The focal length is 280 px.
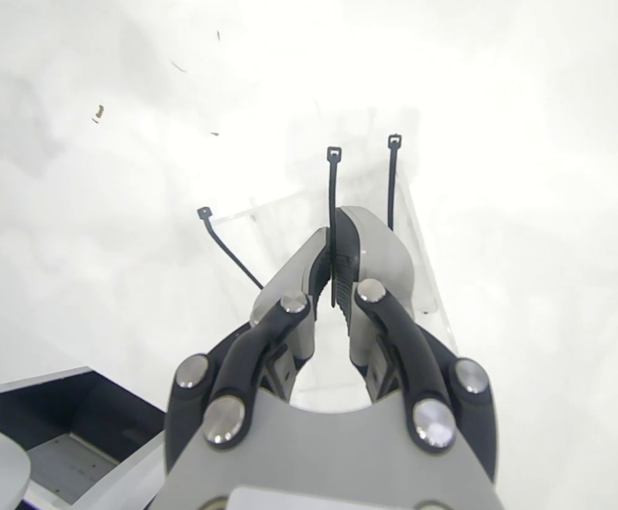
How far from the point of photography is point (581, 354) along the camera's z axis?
0.448 feet

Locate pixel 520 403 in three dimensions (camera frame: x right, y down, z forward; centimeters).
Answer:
(12.0, 8.3, 15.6)

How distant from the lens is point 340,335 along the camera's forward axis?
173mm

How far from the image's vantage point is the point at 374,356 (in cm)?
8.6

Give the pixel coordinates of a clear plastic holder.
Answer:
(424, 264)

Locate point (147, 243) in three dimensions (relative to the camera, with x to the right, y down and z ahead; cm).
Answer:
(-10.6, -0.9, 19.1)

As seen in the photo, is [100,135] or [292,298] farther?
[100,135]

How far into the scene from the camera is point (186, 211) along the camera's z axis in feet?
0.568

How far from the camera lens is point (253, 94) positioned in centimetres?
13.6

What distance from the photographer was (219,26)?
12.8 centimetres

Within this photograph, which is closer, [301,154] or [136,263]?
[301,154]

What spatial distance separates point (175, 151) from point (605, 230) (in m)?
0.223

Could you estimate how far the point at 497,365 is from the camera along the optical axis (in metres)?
0.152

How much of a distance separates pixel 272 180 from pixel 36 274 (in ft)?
0.694

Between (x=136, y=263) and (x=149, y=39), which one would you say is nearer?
(x=149, y=39)

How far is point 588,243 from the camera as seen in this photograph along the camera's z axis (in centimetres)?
11.7

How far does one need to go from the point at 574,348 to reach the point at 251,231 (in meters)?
0.183

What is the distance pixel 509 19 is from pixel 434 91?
3.7 cm

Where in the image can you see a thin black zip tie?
(332, 185)
